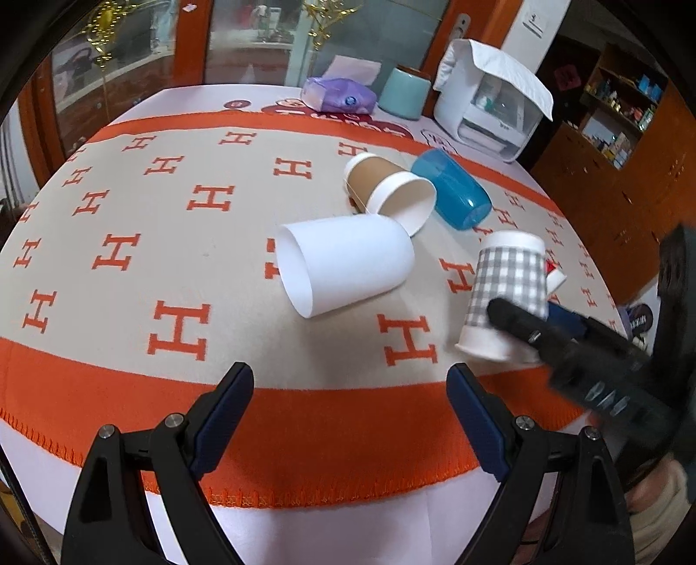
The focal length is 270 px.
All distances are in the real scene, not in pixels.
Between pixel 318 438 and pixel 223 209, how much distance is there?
217mm

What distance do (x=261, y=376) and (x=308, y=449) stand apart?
0.183ft

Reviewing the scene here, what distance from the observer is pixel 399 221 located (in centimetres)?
27.0

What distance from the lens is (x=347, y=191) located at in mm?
295

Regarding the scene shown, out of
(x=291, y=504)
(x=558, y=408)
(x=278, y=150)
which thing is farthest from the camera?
(x=278, y=150)

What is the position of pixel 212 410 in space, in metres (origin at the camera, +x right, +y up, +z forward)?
(-0.045, -0.039, 0.076)

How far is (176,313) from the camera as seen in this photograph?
0.17 m

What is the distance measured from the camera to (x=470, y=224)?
12.11 inches

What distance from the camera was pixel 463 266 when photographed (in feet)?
0.91

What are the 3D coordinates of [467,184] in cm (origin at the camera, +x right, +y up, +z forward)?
(15.0, 13.7, 28.7)

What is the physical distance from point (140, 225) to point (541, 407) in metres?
0.44

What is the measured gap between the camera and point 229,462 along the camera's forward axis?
126mm

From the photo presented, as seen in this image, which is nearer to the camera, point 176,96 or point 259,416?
point 259,416

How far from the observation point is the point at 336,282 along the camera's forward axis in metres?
0.17

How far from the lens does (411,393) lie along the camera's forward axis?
18.2 centimetres

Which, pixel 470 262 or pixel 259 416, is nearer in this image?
pixel 259 416
